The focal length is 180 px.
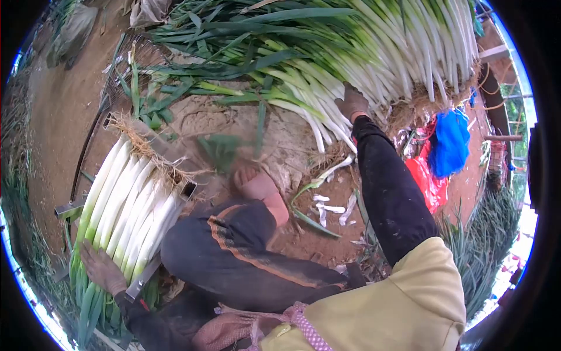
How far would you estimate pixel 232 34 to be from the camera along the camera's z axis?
445 mm

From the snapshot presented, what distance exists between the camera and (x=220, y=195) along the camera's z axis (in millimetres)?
629

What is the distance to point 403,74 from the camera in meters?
0.39

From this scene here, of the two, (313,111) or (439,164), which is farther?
(439,164)

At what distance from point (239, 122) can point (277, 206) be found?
0.33 m

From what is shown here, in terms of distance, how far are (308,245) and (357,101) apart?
58.3cm

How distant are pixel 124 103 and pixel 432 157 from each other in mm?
1566

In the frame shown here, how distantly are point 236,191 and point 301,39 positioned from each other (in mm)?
571

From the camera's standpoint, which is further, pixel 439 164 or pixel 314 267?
pixel 439 164

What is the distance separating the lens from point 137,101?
1.760 ft

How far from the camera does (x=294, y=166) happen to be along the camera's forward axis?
0.65 metres

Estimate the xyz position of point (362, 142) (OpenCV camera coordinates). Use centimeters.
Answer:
(21.4, -6.0, 36.4)

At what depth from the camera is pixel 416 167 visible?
568 mm

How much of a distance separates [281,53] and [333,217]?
644 mm

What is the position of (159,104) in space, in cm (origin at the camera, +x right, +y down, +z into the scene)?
(-42.9, -24.9, 57.6)

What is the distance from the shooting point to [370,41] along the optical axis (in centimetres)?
39.1

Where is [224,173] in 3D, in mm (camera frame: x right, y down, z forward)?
(-161, 16, 641)

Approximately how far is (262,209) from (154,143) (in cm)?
32.5

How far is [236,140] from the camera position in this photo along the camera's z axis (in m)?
0.65

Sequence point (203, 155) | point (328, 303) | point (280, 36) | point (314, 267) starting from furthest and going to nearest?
point (203, 155) > point (280, 36) > point (314, 267) > point (328, 303)

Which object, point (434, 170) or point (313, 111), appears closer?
point (313, 111)

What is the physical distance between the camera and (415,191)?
0.712 ft

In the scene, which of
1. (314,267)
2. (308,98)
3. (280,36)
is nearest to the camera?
(314,267)
